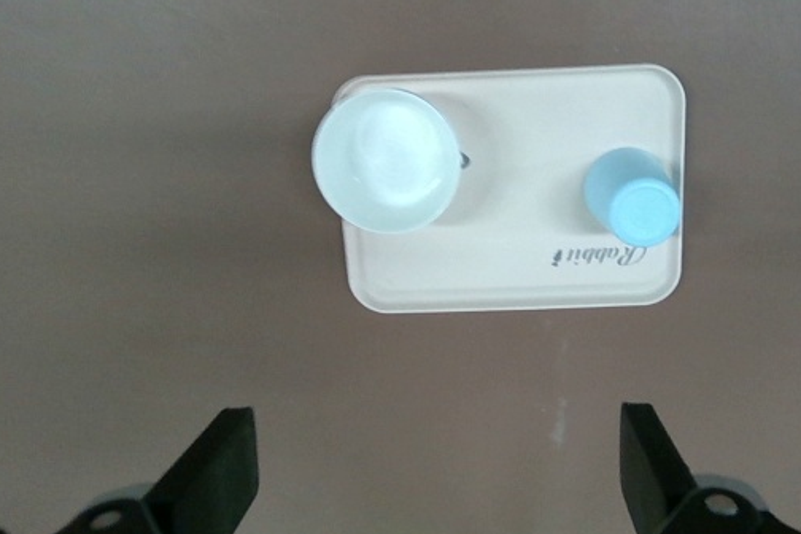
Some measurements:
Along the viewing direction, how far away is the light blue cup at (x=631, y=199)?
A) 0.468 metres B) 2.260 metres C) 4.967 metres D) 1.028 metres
A)
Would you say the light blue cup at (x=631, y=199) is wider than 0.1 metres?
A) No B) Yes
A)
